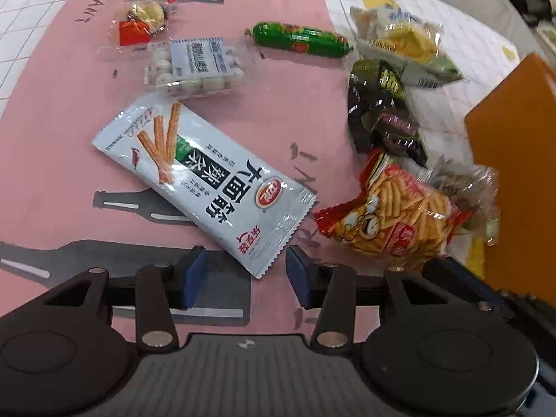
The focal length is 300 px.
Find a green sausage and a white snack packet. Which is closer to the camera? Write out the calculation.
Green sausage: pixel (300, 39), depth ≈ 22.2 cm
White snack packet: pixel (200, 182), depth ≈ 17.2 cm
Comparison: 17.2 < 22.2
Closer: white snack packet
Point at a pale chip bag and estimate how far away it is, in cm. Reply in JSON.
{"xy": [403, 43], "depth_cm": 20.4}
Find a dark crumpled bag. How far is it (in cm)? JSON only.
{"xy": [384, 111], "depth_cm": 19.1}
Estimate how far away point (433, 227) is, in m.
0.139
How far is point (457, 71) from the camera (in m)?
0.199
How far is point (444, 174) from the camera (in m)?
0.186
